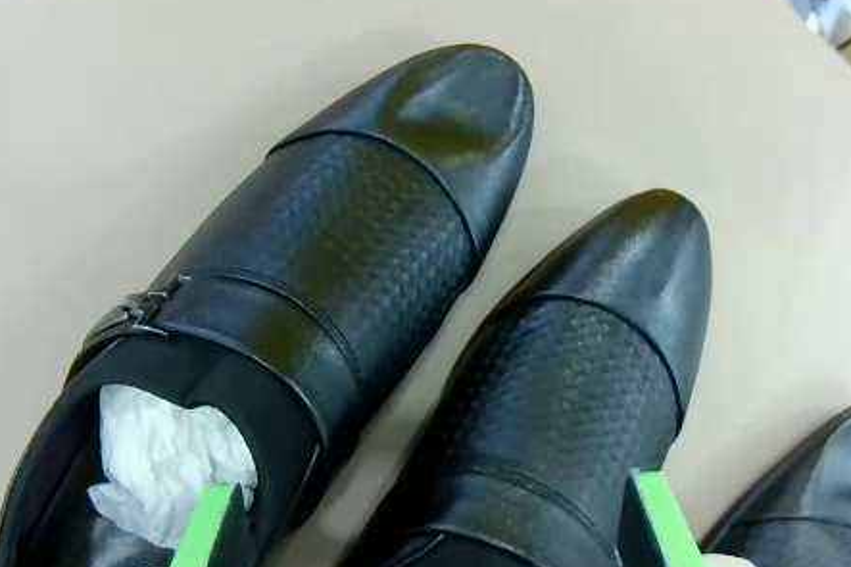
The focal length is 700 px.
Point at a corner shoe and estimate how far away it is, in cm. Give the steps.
Location: (319, 279)
Opposite edges: (152, 283), (360, 429)
Apparent size = sqrt((360 - 152)^2 + (429 - 283)^2) = 254 px
Physical size ≈ 7.2 cm
Depth = focal length * physical size / apparent size = 700 * 7.2 / 254 = 19.8 cm
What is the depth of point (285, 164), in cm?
22.4
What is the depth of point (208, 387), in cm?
15.9
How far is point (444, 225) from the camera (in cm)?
22.3
